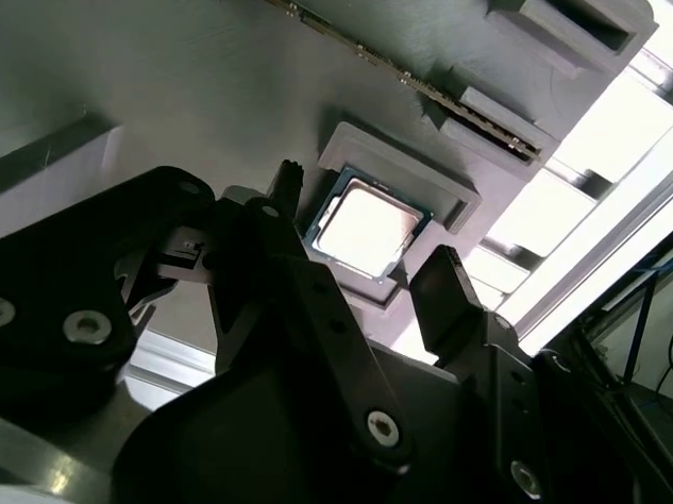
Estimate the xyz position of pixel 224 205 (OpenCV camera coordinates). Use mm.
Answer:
(-30, -12, 111)

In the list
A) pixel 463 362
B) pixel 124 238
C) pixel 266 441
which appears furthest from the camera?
pixel 463 362

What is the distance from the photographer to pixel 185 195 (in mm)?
102

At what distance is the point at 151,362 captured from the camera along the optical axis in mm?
225

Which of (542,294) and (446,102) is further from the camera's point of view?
(542,294)

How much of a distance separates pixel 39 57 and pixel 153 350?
143mm

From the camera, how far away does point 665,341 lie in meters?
1.16

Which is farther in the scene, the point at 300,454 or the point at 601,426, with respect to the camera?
the point at 601,426

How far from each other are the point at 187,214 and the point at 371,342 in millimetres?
51

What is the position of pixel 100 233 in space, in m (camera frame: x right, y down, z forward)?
(-0.046, -0.004, 0.080)

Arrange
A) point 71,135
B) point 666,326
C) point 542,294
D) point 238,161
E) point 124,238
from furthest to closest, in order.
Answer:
1. point 666,326
2. point 542,294
3. point 238,161
4. point 71,135
5. point 124,238

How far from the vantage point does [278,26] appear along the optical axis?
132 millimetres

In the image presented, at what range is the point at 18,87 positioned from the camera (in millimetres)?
144

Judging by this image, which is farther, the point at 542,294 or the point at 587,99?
the point at 542,294

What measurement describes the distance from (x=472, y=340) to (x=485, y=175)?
0.227 ft

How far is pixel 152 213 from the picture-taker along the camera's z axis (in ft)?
0.30

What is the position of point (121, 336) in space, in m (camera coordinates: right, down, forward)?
(-0.033, 0.013, 0.064)

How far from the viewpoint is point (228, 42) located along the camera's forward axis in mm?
135

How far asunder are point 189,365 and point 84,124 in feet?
0.44

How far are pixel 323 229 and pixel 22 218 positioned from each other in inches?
3.61

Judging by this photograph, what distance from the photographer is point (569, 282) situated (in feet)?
0.63

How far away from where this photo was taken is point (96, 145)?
14.2 cm
